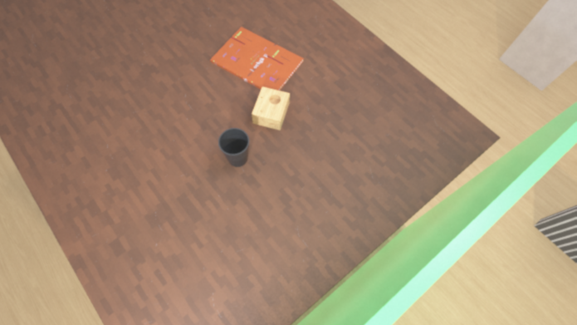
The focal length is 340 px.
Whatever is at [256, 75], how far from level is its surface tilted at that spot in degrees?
0

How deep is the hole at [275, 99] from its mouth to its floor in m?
0.017

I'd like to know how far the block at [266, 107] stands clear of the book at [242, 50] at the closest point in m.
0.009

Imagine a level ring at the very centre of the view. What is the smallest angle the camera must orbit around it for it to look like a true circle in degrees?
26

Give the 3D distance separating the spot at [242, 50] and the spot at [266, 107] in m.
0.255

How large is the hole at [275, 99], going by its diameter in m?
0.033

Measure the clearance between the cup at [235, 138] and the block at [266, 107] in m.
0.083

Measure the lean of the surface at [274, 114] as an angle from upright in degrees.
89

